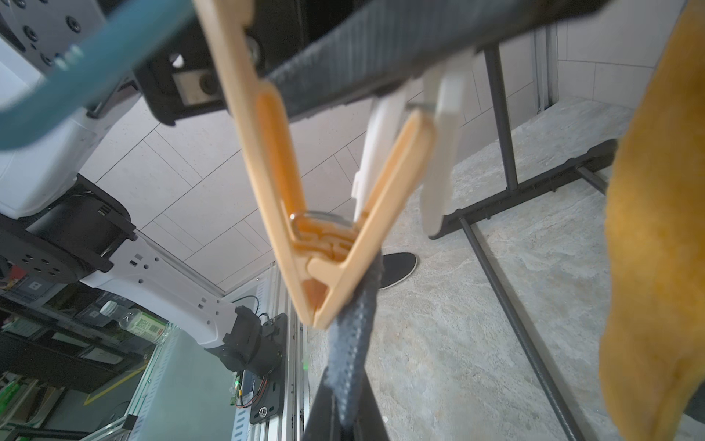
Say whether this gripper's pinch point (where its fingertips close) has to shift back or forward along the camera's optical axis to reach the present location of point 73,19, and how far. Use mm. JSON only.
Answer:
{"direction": "forward", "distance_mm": 41}

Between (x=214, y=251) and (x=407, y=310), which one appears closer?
(x=407, y=310)

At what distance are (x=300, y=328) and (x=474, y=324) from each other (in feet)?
1.162

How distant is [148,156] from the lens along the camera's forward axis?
23.06 inches

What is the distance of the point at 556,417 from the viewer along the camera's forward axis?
0.264 metres

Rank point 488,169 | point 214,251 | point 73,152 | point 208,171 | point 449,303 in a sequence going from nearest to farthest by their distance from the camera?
point 73,152, point 449,303, point 488,169, point 208,171, point 214,251

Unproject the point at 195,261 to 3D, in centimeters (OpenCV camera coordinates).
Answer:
(-45.5, 7.9, 76.7)

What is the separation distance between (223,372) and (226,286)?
301 millimetres

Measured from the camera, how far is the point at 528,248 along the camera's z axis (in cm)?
39.2

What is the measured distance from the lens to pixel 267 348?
0.500 metres

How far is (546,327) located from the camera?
0.318 meters

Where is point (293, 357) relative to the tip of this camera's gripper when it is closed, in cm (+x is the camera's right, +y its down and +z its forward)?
(-10.0, 19.0, 41.9)

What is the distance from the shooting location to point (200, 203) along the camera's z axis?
66.5 centimetres

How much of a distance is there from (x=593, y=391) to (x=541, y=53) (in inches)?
23.51

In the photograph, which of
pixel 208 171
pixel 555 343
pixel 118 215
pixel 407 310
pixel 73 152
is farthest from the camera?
pixel 208 171

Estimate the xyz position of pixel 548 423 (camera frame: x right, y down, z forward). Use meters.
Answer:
(0.224, 0.191, 0.266)

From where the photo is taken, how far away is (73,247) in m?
0.293

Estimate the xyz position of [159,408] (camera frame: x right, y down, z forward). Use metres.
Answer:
(-0.477, 0.426, 0.644)

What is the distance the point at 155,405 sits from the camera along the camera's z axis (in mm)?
663

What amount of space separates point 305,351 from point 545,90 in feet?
2.498

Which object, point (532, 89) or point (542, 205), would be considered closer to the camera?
point (542, 205)

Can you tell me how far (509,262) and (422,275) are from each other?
0.459ft

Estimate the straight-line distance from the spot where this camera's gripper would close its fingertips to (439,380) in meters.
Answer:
0.319

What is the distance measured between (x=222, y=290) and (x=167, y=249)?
210 mm

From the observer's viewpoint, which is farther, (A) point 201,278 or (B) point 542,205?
(A) point 201,278

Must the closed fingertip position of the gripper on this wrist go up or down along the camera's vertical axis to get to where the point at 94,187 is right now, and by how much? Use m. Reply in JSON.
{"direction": "up", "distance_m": 0.107}

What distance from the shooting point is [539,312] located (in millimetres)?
331
